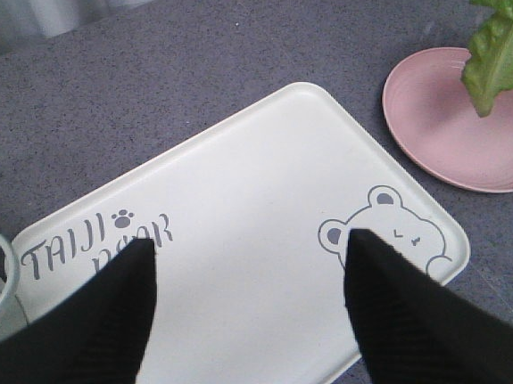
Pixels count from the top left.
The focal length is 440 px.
- Say whether the leaf at (x=505, y=45) is left of the gripper.
= no
- Measure how far the leaf at (x=505, y=45) sits above or below the gripper's centerline in the wrist view. In inches, please.
= up 0.6
- Distance between end-effector fingertips and the tray at (x=247, y=208)? In inches, please. Leave out the unit.
= 12.6
- How far ahead of your fingertips is the leaf at (x=505, y=45), counting only the way the gripper faces? In inches, please. Leave out the unit.
= 11.4
